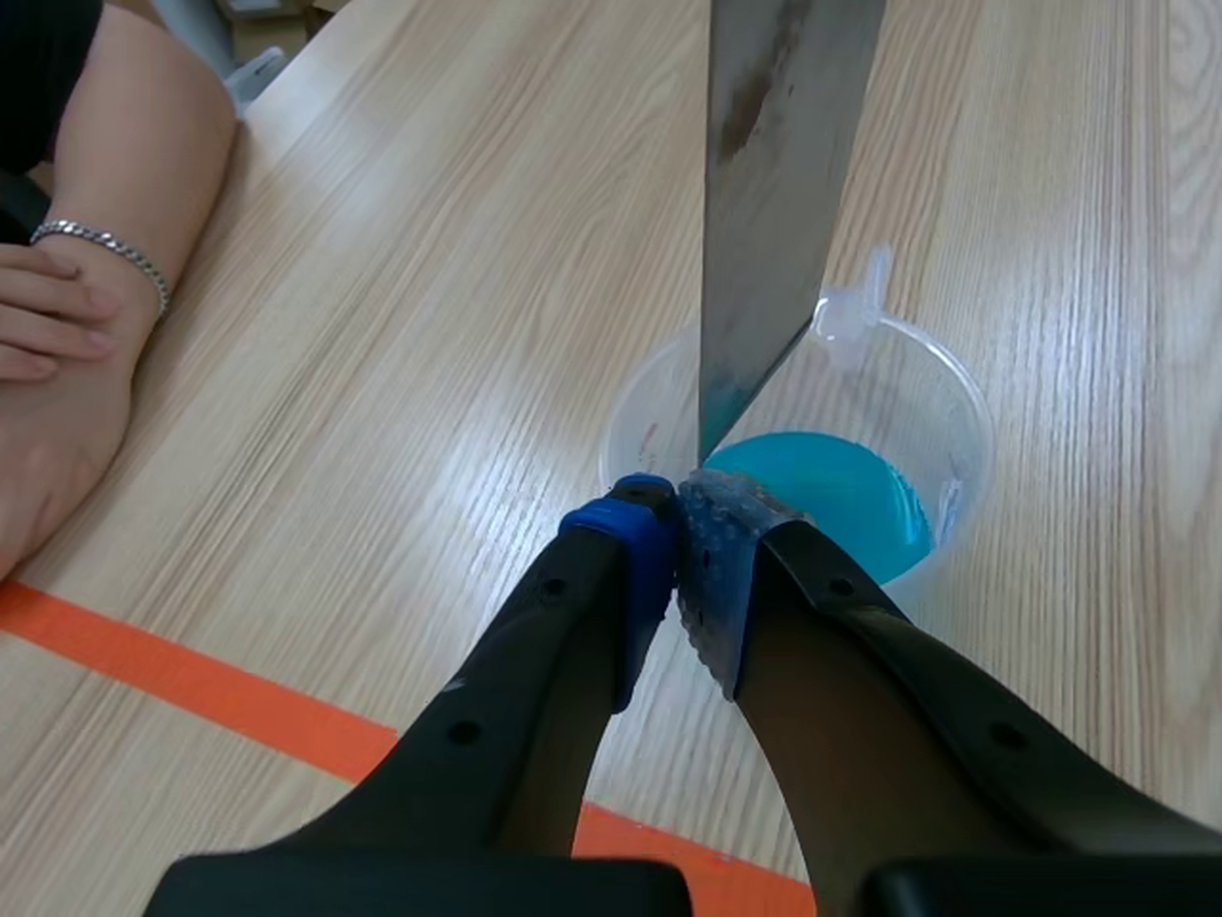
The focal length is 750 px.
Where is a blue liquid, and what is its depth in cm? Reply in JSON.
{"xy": [825, 476], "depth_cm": 24.6}
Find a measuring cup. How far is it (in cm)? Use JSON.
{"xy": [867, 381], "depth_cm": 21.6}
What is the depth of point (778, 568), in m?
0.091
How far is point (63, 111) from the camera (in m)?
0.452
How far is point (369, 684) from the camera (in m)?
0.266
